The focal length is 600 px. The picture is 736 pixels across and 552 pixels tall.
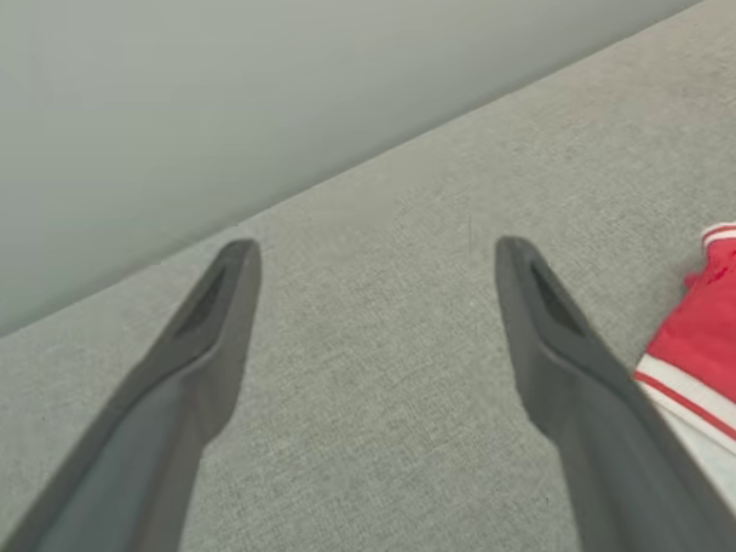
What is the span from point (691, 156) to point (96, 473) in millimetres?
357

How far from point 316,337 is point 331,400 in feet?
0.116

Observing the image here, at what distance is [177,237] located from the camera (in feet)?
1.994

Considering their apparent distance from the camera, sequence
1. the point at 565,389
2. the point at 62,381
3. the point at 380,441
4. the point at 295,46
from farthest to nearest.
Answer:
the point at 295,46 > the point at 62,381 > the point at 380,441 > the point at 565,389

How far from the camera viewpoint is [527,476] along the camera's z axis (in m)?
0.243

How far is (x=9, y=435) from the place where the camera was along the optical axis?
11.56 inches

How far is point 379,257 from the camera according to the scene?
0.324 m

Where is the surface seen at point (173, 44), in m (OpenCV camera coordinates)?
(-0.158, -0.189, 0.459)

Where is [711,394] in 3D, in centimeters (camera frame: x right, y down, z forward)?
(13.5, 4.6, 23.9)

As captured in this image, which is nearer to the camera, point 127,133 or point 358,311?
point 358,311

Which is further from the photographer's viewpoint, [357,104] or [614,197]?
[357,104]

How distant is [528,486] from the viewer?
0.241m

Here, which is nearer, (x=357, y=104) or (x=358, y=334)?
(x=358, y=334)

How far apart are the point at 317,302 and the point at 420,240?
67 millimetres

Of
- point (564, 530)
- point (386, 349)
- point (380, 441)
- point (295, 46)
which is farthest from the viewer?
point (295, 46)

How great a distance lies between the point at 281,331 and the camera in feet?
0.996

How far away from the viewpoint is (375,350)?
0.942ft

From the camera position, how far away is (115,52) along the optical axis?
44.3cm

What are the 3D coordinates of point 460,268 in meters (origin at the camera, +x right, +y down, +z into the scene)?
(0.048, -0.005, 0.310)

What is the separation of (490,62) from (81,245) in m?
0.462

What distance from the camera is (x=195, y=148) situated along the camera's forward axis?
541mm

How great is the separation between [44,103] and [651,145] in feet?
1.449

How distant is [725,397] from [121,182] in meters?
0.491
